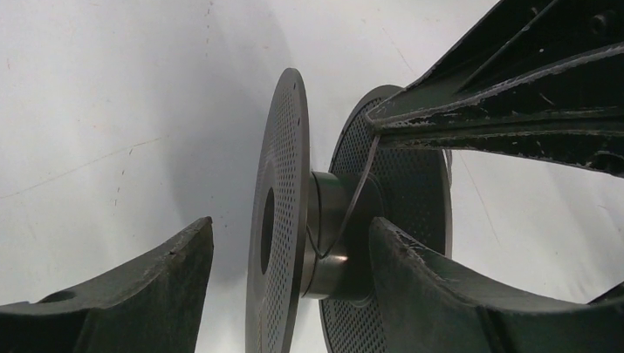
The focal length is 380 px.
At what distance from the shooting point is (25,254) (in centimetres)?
28.5

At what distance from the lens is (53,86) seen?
1.042ft

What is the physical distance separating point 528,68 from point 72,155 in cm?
33.1

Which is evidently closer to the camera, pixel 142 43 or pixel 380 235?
pixel 380 235

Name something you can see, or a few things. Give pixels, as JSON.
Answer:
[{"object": "cable", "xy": [356, 193]}]

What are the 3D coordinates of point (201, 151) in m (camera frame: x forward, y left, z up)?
(0.338, 0.101, 0.023)

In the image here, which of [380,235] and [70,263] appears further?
[70,263]

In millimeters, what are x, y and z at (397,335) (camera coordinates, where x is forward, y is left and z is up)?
(111, -25, -47)

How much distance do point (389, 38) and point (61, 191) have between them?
0.35 m

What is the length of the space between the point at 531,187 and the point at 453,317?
16.02 inches

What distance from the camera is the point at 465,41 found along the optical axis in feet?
0.50

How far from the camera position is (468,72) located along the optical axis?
14.6cm

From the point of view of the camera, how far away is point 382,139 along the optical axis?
157 mm

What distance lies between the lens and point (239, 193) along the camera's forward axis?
0.34m

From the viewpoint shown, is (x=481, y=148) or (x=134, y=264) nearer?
(x=134, y=264)

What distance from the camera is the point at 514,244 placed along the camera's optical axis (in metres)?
0.40

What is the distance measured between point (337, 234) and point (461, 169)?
0.25 meters

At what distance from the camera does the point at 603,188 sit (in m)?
0.45
